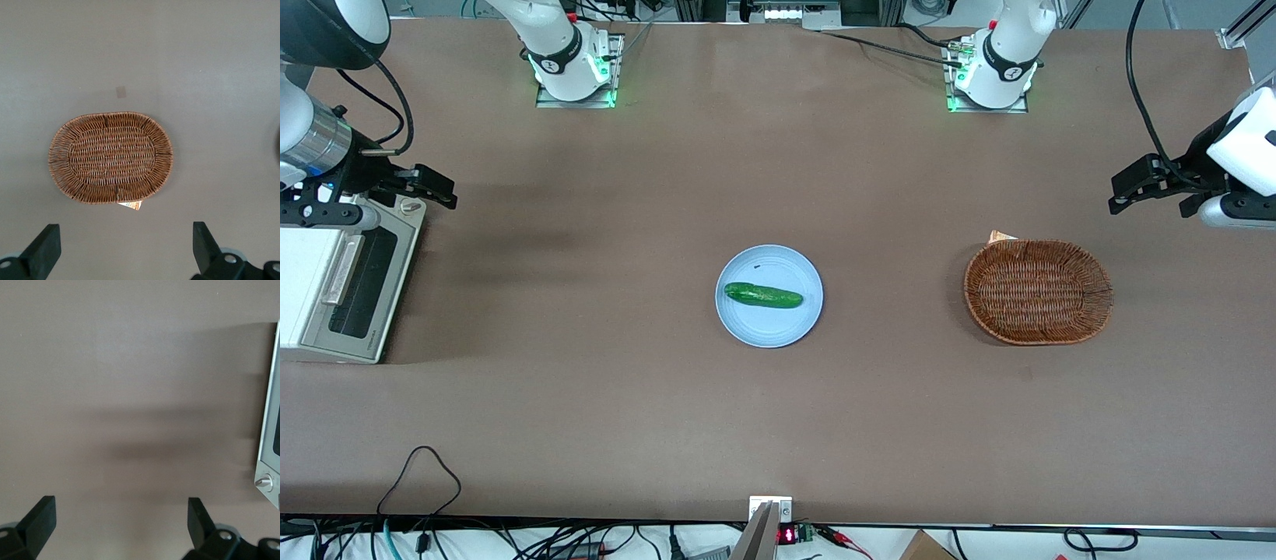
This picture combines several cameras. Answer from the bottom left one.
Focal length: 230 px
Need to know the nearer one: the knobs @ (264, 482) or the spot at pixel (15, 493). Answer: the knobs @ (264, 482)
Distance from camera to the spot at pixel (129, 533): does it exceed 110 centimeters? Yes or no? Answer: no
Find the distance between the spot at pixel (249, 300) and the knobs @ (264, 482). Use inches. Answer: 15 inches
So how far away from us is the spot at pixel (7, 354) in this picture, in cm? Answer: 48 centimeters
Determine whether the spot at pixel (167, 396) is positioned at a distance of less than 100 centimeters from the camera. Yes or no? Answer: yes
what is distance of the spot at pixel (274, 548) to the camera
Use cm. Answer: 8 centimeters
